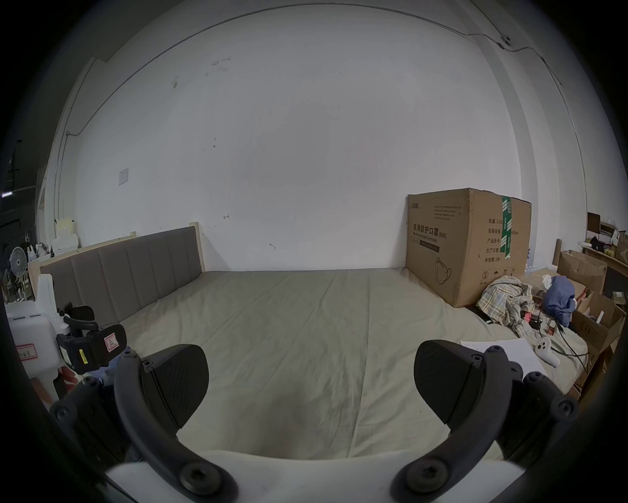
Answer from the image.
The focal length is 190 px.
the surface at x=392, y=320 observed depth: 61.2 centimeters
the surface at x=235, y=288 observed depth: 95.5 centimeters
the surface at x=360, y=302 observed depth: 76.8 centimeters
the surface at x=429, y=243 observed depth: 88.0 centimeters
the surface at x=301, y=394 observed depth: 34.3 centimeters
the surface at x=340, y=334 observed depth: 56.4 centimeters
